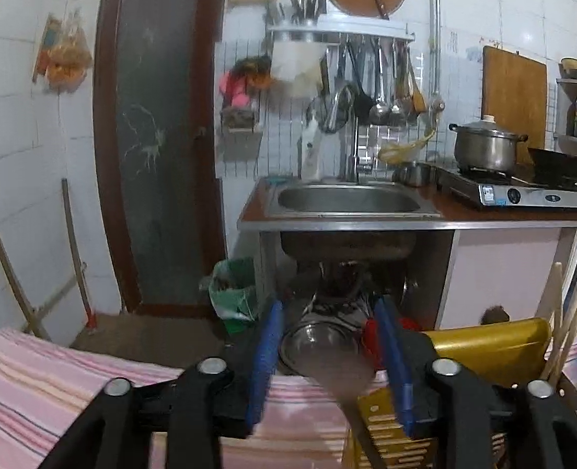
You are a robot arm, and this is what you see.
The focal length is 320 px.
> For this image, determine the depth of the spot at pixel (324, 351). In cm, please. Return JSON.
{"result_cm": 113.8}
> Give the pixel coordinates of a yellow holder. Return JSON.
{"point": [490, 349]}
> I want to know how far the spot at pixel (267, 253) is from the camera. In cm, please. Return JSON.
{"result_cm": 96.1}
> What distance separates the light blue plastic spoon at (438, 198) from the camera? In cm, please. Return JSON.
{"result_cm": null}
